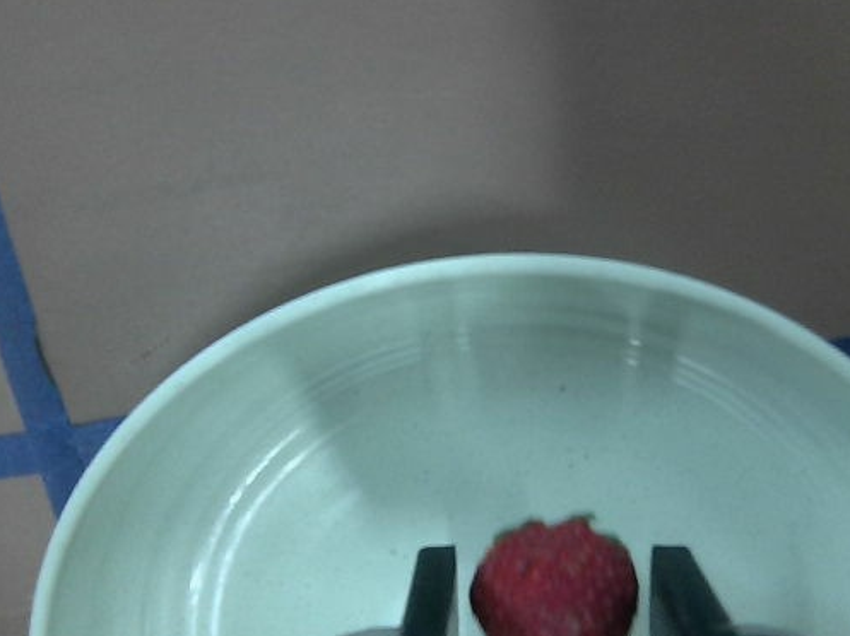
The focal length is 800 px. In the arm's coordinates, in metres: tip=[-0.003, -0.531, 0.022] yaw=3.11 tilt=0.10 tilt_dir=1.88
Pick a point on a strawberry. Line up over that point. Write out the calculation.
Strawberry: at (554, 599)
Where the gripper would land: (557, 593)
Gap right in the image ≈ -0.001 m
Gap up in the image ≈ 0.008 m
Image right, in the arm's axes = (cos(yaw), sin(yaw)) = (cos(3.11), sin(3.11)) = (-1.000, 0.032)
Image up, in the arm's axes = (-sin(yaw), cos(yaw)) = (-0.032, -1.000)
Move = gap right × image right + gap up × image up = -0.001 × (-1.000, 0.032) + 0.008 × (-0.032, -1.000) = (0.001, -0.008) m
Target = tip + move = (-0.003, -0.531) + (0.001, -0.008) = (-0.002, -0.539) m
Length of the move = √(0.001² + (-0.008)²) = 0.008 m
Lined up before the move (within 0.02 m)? 0.008 < 0.02, so yes
